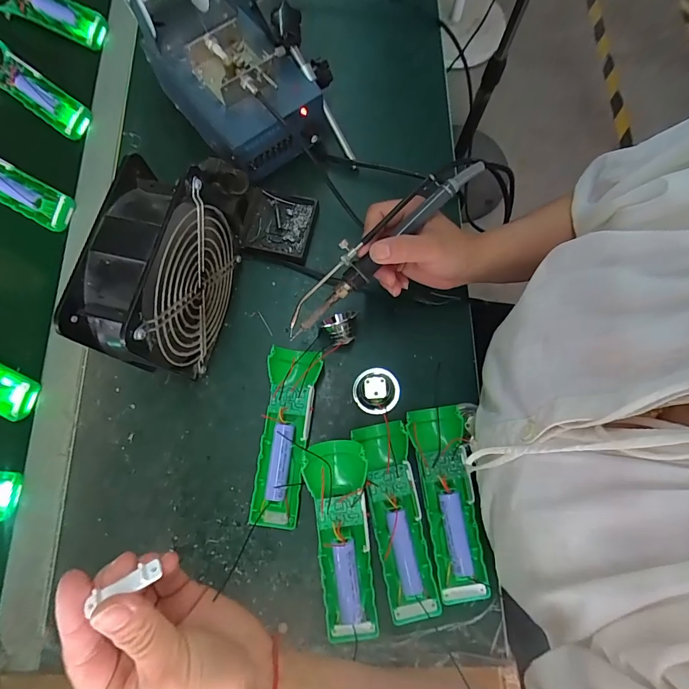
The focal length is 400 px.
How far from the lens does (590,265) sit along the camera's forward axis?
271 millimetres

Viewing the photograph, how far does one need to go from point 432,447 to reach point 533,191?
3.929 feet

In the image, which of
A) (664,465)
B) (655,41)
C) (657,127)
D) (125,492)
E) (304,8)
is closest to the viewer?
(664,465)

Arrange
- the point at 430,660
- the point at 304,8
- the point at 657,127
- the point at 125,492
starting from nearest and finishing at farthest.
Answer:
1. the point at 430,660
2. the point at 125,492
3. the point at 304,8
4. the point at 657,127

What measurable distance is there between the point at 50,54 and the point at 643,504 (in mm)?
838

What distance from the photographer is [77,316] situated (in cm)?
26.8

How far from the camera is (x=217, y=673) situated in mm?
205

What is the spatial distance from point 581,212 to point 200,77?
14.61 inches

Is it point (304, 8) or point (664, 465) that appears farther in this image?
point (304, 8)

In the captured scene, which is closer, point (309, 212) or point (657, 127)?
point (309, 212)

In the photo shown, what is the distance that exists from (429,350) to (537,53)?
37.43 inches

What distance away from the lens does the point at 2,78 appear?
1.375ft

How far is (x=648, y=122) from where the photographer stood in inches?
41.53

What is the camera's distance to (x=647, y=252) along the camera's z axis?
23.2 cm

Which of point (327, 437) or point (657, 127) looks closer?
point (327, 437)

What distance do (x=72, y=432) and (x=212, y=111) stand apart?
33.0 cm

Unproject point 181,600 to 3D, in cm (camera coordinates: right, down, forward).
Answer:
(-9.8, 15.5, 23.9)

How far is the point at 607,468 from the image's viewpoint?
21.0cm

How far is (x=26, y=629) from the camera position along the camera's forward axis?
1.100ft

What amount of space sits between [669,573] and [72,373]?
1.523 feet

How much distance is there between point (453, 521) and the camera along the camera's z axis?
33.5 cm

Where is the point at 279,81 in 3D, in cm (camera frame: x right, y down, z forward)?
(-6.1, -24.7, 37.2)

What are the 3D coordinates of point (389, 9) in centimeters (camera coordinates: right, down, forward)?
(5.4, -39.5, 46.7)
